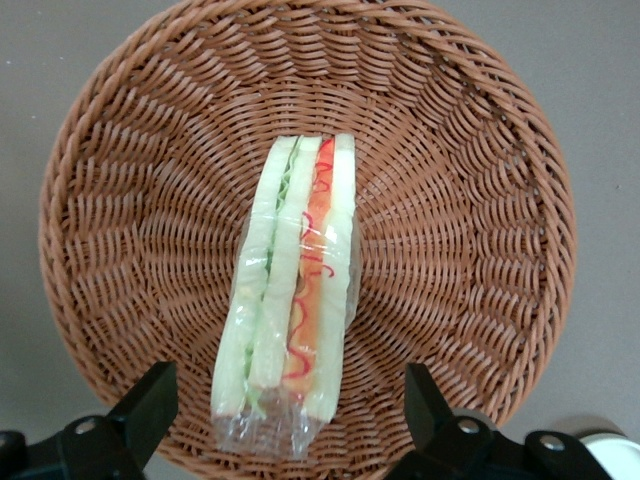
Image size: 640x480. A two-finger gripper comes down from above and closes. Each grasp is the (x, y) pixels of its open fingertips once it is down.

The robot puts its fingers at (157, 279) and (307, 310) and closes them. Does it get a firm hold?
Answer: No

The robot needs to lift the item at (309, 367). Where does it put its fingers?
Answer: [[211, 260], [373, 279]]

